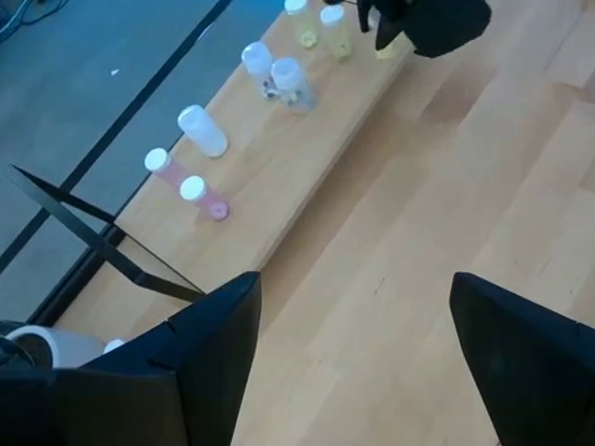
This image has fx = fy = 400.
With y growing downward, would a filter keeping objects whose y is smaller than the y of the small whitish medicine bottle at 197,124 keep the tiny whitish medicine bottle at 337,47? yes
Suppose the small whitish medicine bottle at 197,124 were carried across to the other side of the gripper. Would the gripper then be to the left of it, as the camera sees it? yes
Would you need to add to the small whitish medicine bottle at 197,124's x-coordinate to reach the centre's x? yes
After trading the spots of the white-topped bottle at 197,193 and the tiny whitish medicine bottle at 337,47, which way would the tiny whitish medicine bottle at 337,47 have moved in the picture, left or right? left
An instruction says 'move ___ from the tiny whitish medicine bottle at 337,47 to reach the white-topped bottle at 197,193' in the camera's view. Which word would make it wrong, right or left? right
